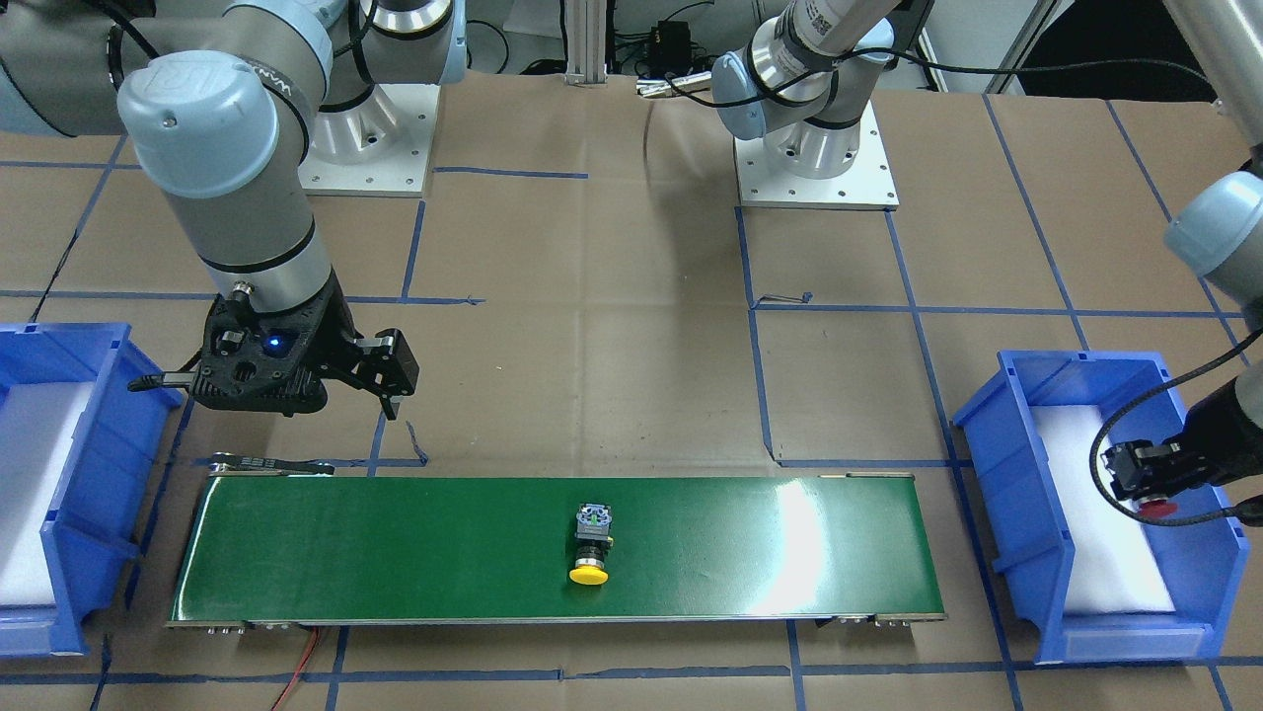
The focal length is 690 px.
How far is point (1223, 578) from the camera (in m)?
0.723
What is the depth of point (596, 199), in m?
1.072
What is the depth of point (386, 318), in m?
0.945
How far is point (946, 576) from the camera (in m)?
0.803
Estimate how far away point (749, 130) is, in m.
0.922
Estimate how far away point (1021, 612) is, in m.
0.778
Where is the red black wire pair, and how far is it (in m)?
(316, 634), 0.736 m
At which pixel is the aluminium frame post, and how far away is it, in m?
(585, 20), 1.089 m
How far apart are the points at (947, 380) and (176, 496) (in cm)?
98.5
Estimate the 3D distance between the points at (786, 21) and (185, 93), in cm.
66.8
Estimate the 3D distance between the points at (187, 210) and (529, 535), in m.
0.461
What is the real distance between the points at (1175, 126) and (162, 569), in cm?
168.6
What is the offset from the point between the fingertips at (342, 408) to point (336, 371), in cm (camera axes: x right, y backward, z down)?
2.7, 7.5, -3.5
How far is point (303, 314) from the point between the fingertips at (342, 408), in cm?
16.3
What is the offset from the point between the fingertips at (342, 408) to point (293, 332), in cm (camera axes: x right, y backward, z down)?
3.0, 15.2, -6.3
